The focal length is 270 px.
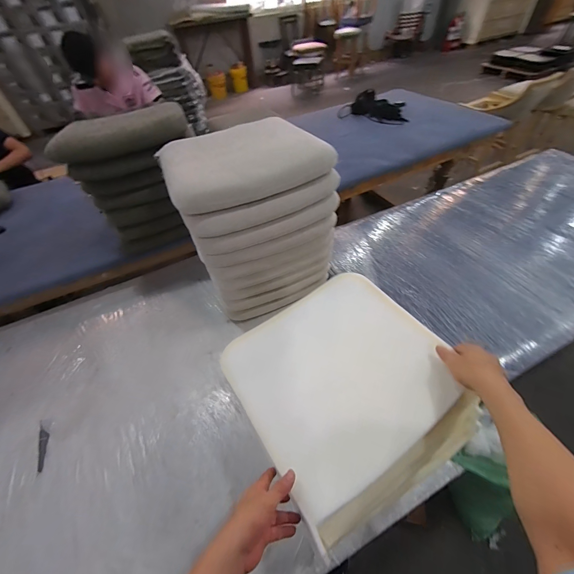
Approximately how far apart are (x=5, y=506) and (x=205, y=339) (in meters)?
0.663

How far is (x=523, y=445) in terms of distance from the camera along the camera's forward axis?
35.6 cm

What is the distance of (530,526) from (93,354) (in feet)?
3.962

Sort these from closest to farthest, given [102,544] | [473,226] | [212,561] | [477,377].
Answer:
[212,561]
[477,377]
[102,544]
[473,226]

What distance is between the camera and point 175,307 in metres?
1.132

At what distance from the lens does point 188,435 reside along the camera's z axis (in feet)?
2.644

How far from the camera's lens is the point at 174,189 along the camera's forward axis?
636 millimetres

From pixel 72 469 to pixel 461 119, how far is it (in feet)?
8.089

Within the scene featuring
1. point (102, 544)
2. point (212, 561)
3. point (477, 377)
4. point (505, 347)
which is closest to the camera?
point (212, 561)

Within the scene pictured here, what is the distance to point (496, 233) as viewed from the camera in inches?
48.93

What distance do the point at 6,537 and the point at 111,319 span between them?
2.161ft

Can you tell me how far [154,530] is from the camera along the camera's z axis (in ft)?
2.203

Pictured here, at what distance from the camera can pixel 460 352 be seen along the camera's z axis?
0.540 meters

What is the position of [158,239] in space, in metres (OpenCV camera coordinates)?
(-0.559, -0.208, 1.180)

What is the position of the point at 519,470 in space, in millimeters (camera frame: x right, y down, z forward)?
(299, 236, 347)

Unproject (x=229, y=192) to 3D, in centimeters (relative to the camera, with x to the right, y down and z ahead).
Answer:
(-13.7, -22.7, 65.0)

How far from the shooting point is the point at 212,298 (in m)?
1.130

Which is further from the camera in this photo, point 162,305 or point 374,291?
point 162,305

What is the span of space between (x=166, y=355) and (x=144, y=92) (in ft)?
5.517

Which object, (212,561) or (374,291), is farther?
(374,291)

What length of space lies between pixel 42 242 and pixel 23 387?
648 mm

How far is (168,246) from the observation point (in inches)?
48.18

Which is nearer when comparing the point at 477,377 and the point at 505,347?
the point at 477,377
